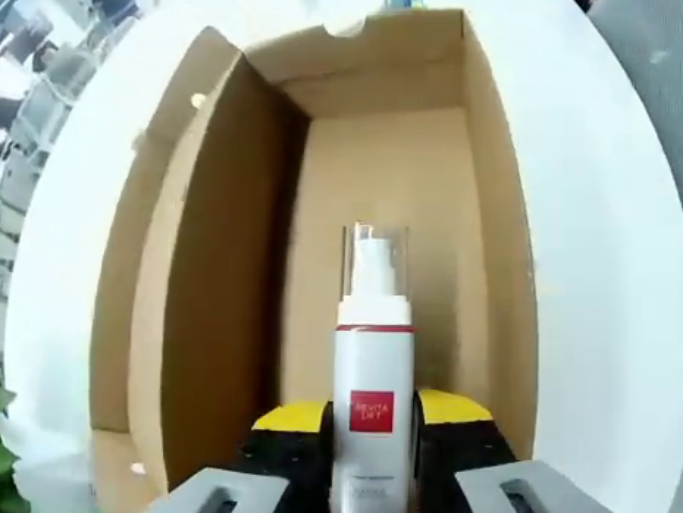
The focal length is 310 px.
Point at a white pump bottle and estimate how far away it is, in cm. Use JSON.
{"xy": [375, 404], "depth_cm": 9.6}
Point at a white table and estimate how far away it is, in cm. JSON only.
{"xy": [602, 257], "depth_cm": 17.0}
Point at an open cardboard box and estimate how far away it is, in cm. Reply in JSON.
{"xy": [388, 183], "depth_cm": 21.5}
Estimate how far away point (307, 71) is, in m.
0.191
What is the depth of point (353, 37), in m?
0.162
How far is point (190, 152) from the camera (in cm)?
15.6
